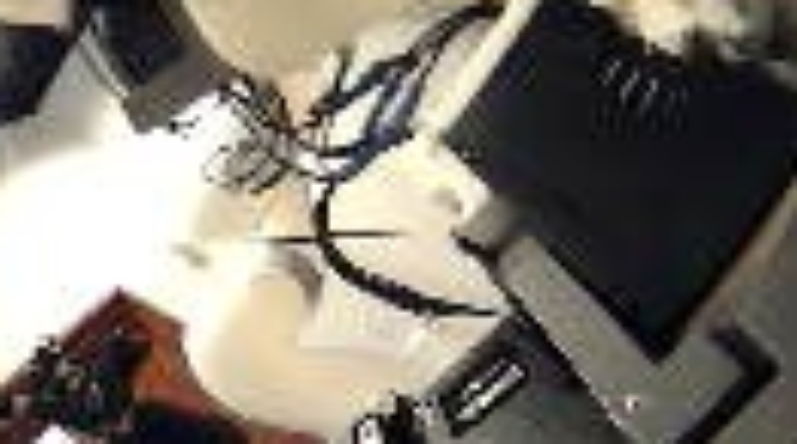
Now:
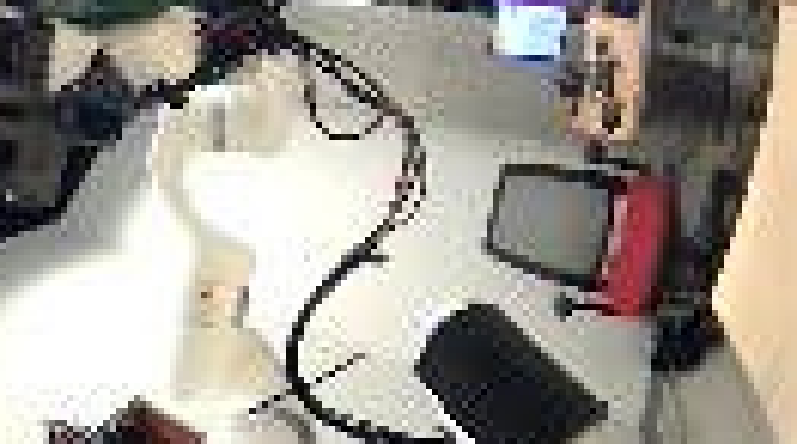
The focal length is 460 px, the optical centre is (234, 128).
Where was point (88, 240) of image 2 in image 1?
[64, 134]
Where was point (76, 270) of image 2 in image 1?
[54, 164]
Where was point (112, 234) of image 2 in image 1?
[88, 127]
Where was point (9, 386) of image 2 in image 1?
out of view
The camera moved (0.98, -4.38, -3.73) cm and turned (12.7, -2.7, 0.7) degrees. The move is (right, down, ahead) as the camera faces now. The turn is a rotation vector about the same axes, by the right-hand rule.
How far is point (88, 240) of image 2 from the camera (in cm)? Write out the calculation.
In image 1: (64, 134)
Lens distortion: small
Without the rotation = (64, 134) rotated by (-12.7, 2.7, -0.7) degrees = (85, 239)
Shift in x = 85 - 88 = -3 px, too small to triangulate
Estimated depth ≈ 337.5 cm
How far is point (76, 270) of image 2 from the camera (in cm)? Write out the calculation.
In image 1: (54, 164)
Lens distortion: too large to triangulate
Estimated depth ≈ 299.9 cm
